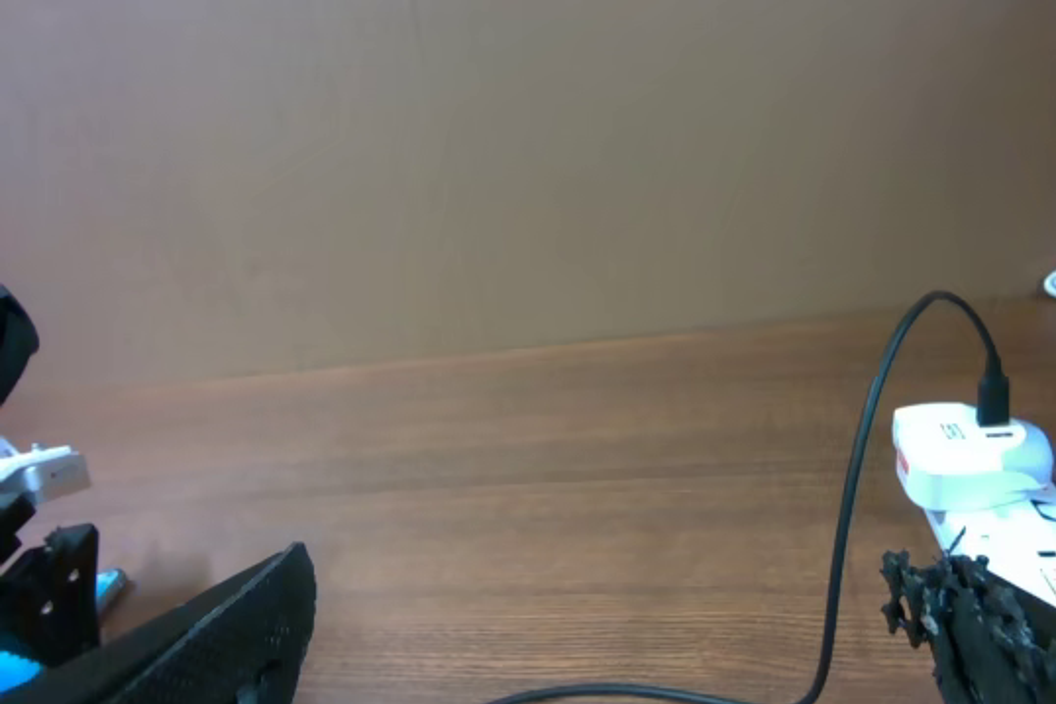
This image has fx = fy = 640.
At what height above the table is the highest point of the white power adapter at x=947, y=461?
2.2 inches.
